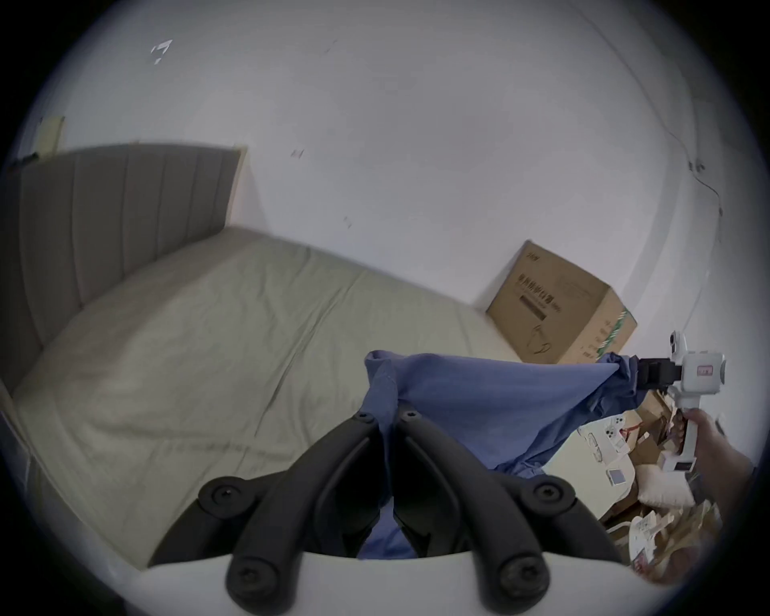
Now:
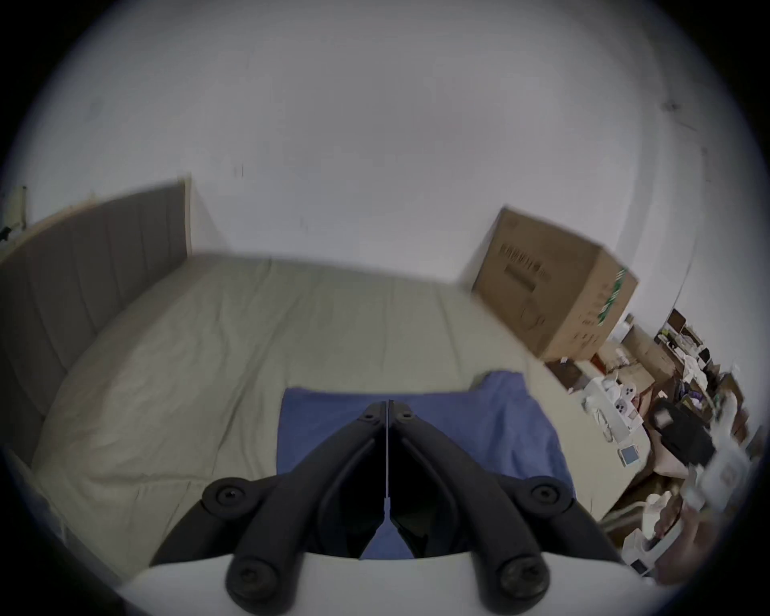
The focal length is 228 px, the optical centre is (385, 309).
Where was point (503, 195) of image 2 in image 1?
[529, 231]
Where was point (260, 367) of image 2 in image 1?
[308, 342]
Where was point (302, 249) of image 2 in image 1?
[339, 245]
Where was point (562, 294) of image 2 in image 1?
[569, 326]
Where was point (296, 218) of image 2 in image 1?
[340, 215]
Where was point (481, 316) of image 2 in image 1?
[494, 337]
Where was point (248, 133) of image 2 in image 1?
[312, 125]
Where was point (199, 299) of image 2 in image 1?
[240, 269]
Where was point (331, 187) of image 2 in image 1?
[380, 194]
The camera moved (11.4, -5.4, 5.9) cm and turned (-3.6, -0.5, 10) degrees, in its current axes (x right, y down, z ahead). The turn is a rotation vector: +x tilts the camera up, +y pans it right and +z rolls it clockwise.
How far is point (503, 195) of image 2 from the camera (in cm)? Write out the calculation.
In image 1: (529, 231)
Lens distortion: too large to triangulate
Estimated depth: about 97.6 cm
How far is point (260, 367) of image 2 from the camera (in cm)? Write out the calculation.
In image 1: (308, 342)
Lens distortion: too large to triangulate
Estimated depth: about 43.5 cm
